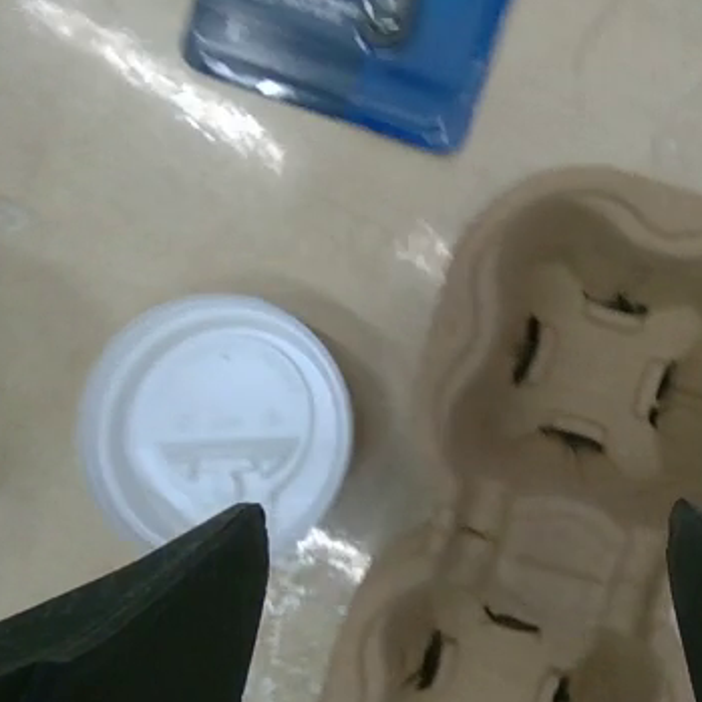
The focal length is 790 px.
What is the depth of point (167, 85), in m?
0.276
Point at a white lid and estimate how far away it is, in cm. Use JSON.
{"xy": [218, 401], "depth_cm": 27.4}
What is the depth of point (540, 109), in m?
0.278
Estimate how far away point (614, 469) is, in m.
0.256
